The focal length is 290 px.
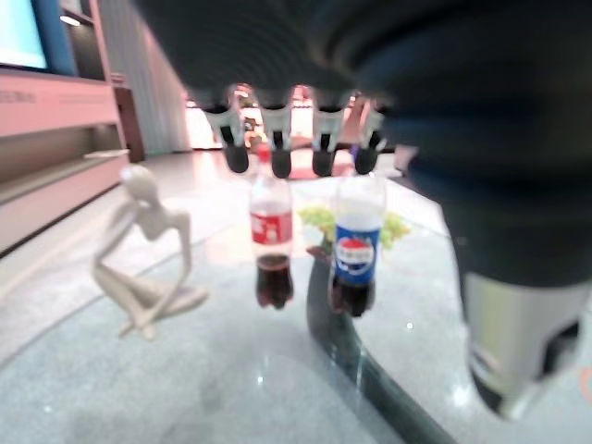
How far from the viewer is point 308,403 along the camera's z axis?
0.655 m

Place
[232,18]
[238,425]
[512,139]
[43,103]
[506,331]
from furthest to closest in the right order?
[43,103] → [238,425] → [506,331] → [232,18] → [512,139]

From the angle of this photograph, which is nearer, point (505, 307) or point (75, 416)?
point (505, 307)

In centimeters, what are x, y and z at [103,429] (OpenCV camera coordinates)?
(-41.6, 40.2, 60.6)

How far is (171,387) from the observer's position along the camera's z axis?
69.6 cm

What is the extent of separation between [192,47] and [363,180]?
0.949ft

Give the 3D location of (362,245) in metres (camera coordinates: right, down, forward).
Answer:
(0.074, 0.009, 0.353)

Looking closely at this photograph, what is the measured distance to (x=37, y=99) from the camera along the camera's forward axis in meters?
1.545

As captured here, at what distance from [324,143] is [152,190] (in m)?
0.274

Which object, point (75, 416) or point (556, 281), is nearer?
point (556, 281)

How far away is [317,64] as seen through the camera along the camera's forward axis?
7.4 centimetres

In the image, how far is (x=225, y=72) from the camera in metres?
0.078

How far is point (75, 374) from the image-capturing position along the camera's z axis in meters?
0.729

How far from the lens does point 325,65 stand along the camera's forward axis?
0.069 metres

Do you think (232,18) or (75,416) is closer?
(232,18)

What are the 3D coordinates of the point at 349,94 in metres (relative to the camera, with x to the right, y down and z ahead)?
(0.017, -0.051, 0.104)

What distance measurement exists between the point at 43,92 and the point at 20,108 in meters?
0.223

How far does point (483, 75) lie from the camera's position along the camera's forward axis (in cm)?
4.3

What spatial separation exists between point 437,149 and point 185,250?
400 mm

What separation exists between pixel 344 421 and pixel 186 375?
1.303ft

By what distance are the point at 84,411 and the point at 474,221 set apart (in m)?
0.869

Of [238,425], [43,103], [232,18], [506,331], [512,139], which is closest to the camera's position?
[512,139]

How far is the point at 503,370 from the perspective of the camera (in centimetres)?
9.4
